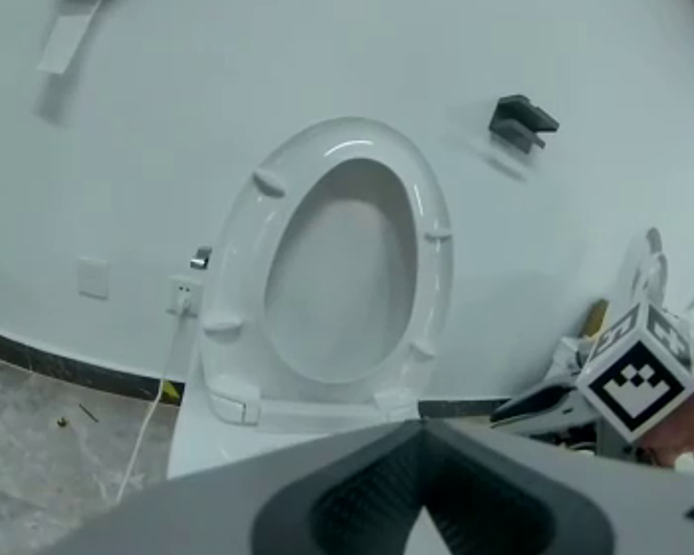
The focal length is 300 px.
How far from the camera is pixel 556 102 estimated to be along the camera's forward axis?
28.07 inches

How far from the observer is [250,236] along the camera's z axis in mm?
380

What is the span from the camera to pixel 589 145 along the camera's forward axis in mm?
783

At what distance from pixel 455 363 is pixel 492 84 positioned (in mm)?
919

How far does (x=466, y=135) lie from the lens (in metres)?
0.72

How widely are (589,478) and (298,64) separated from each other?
0.79 meters

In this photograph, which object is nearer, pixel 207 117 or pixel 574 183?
pixel 207 117

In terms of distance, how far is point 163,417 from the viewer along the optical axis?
2.625ft

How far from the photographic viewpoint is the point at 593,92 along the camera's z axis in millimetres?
710

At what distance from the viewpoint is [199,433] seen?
37.6 centimetres

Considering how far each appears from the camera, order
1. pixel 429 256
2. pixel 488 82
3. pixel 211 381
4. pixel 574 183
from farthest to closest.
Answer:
pixel 574 183
pixel 488 82
pixel 429 256
pixel 211 381

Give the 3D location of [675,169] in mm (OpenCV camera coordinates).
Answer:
(1618, -577, 883)

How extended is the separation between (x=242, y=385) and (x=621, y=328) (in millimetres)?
441

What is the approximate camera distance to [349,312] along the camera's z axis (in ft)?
1.58

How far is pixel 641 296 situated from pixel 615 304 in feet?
0.30

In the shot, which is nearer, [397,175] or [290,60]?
[397,175]

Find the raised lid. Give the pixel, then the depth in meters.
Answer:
[346, 264], 0.472 meters

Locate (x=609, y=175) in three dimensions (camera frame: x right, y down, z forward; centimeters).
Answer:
(99.8, -41.5, 83.7)
